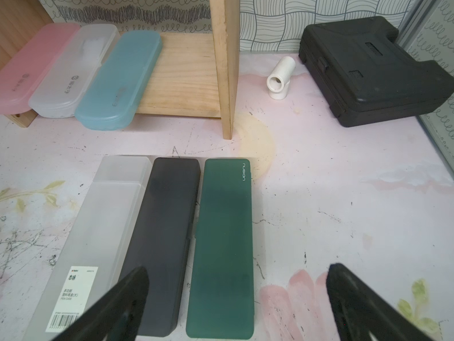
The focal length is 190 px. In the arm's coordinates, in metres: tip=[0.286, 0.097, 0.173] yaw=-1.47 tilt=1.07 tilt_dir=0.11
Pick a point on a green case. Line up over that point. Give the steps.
Green case: at (220, 315)
Going straight down, the gripper lands at: (237, 293)
Gap right in the picture ≈ -0.018 m
Gap up in the picture ≈ -0.017 m
Picture right, in the arm's axes = (cos(yaw), sin(yaw)) = (cos(-1.47), sin(-1.47)) = (0.101, -0.995)
Picture up, in the arm's axes = (-sin(yaw), cos(yaw)) = (0.995, 0.101)
Move = gap right × picture right + gap up × picture up = -0.018 × (0.101, -0.995) + (-0.017) × (0.995, 0.101) = (-0.019, 0.016) m
Target = tip + move = (0.286, 0.097) + (-0.019, 0.016) = (0.267, 0.113) m
Length of the move = √((-0.019)² + 0.016²) = 0.025 m
Lined up before the move (within 0.02 m)? 0.025 ≥ 0.02, so no
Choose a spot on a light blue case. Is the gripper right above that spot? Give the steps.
Light blue case: at (105, 109)
Going straight down, the gripper lands at: (237, 293)
Gap right in the picture ≈ -0.181 m
Gap up in the picture ≈ 0.194 m
Picture right, in the arm's axes = (cos(yaw), sin(yaw)) = (cos(-1.47), sin(-1.47)) = (0.101, -0.995)
Picture up, in the arm's axes = (-sin(yaw), cos(yaw)) = (0.995, 0.101)
Move = gap right × picture right + gap up × picture up = -0.181 × (0.101, -0.995) + 0.194 × (0.995, 0.101) = (0.175, 0.200) m
Target = tip + move = (0.286, 0.097) + (0.175, 0.200) = (0.461, 0.297) m
Length of the move = √(0.175² + 0.200²) = 0.266 m
Lined up (within 0.02 m)? 0.266 ≥ 0.02, so no
